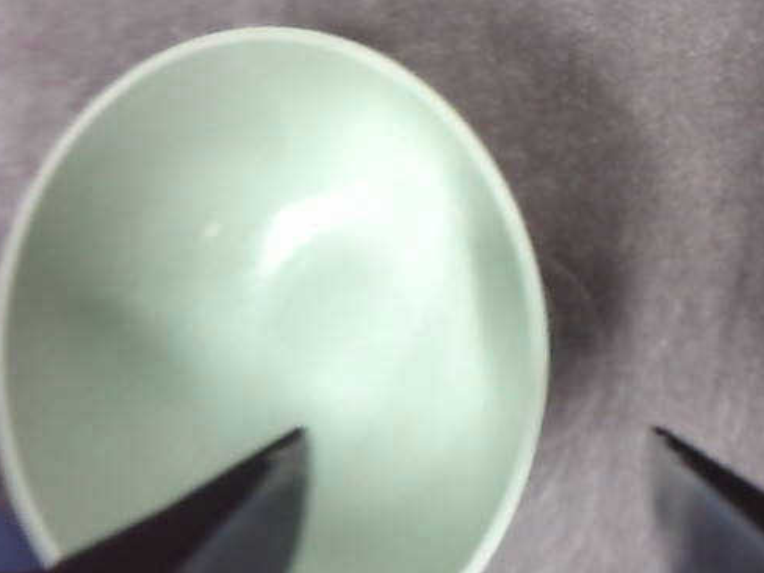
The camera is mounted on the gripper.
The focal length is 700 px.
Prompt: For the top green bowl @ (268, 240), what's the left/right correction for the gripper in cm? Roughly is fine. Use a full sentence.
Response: The horizontal offset in the image from the tool tip to the top green bowl is 6 cm left.

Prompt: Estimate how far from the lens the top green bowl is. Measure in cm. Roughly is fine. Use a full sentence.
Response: The top green bowl lies at roughly 19 cm from the camera.

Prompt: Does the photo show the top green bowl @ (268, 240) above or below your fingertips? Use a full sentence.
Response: The top green bowl @ (268, 240) appears above the fingertips in the photo.

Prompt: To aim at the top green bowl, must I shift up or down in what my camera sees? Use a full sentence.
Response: The gripper, to aim squarely at the top green bowl, must move in the image up.

